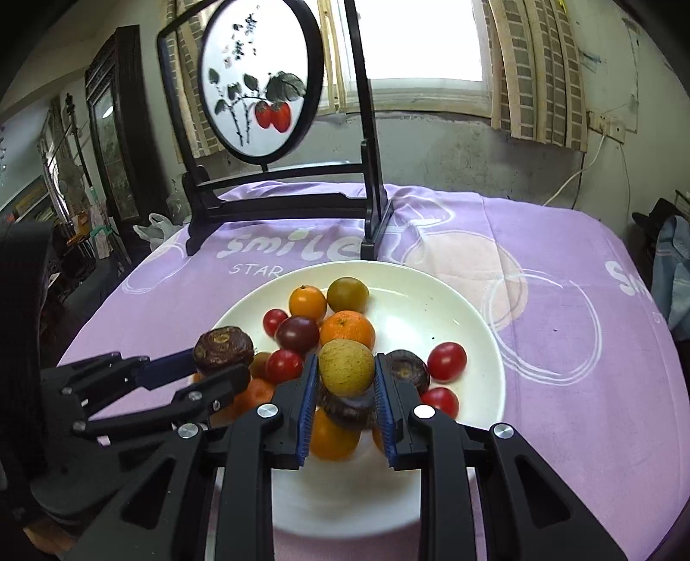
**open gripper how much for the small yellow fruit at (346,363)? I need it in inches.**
0.9in

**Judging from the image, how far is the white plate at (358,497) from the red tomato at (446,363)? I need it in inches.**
4.6in

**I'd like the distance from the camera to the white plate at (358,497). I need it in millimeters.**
138mm

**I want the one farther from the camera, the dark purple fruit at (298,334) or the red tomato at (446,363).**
the dark purple fruit

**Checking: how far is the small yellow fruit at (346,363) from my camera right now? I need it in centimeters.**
10.8cm

